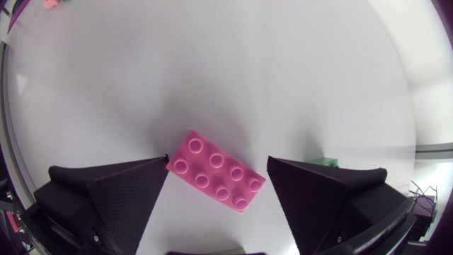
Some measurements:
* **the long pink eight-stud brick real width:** 3 cm
